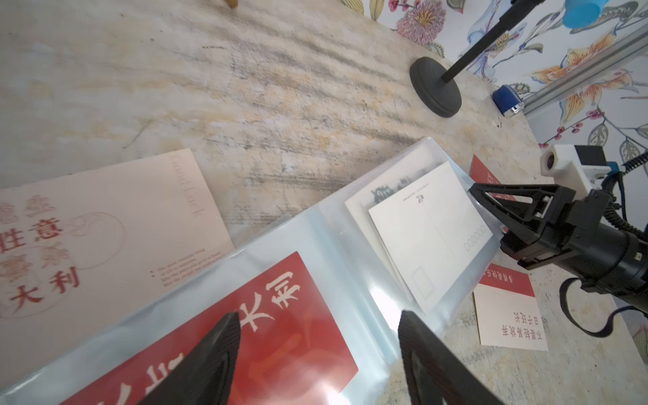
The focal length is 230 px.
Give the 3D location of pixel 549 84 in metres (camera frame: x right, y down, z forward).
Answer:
(0.602, -0.278, 0.597)

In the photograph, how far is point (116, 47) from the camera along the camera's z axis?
0.179 meters

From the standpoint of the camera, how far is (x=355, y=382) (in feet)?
0.525

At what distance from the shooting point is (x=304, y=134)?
9.31 inches

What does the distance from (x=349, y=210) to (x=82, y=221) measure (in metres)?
0.178

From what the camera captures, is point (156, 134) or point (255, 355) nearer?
point (255, 355)

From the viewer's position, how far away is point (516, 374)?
260 millimetres

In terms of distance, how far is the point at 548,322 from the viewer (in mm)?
325

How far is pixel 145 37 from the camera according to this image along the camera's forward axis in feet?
0.635

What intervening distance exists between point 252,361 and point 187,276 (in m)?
0.066

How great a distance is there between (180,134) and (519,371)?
424mm

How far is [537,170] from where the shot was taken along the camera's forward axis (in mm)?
508

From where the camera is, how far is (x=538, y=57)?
0.514 meters

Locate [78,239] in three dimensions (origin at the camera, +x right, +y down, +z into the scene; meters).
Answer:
(-0.141, 0.023, 0.132)

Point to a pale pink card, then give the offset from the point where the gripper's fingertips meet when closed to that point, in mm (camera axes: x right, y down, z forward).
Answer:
(104, 224), offset (-133, -35, 44)

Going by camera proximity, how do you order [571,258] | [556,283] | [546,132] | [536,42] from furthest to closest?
[546,132] > [536,42] > [556,283] > [571,258]

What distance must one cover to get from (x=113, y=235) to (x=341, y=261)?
153mm
